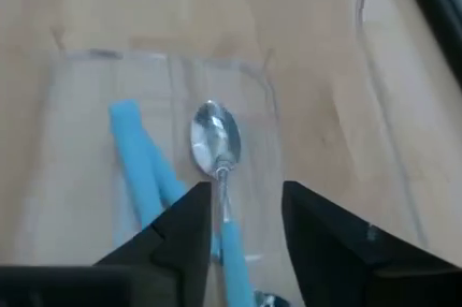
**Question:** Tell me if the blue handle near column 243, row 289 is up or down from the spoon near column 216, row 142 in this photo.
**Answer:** down

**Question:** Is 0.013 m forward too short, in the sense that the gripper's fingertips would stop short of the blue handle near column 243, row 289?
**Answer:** yes

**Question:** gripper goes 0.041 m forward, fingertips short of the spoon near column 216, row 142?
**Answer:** yes

